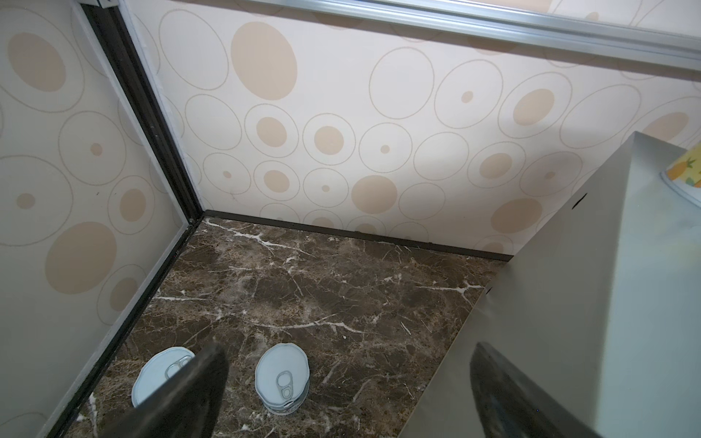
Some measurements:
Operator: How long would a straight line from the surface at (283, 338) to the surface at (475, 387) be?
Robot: 0.399 meters.
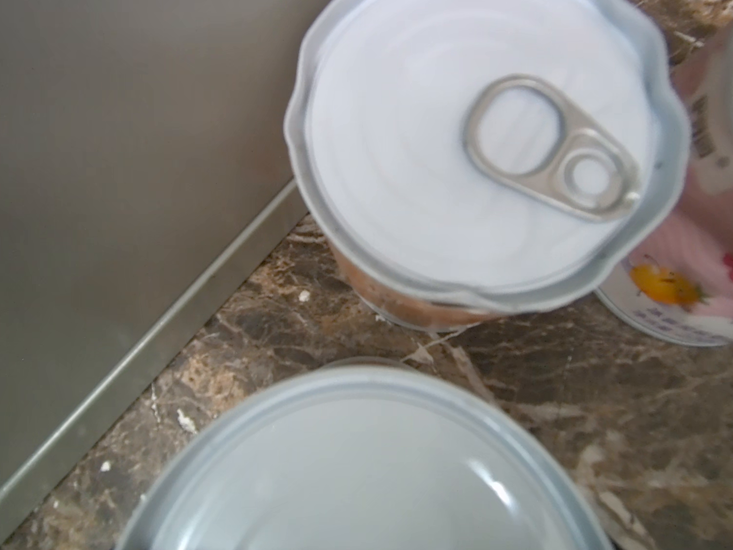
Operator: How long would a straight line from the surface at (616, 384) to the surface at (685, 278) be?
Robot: 0.041 meters.
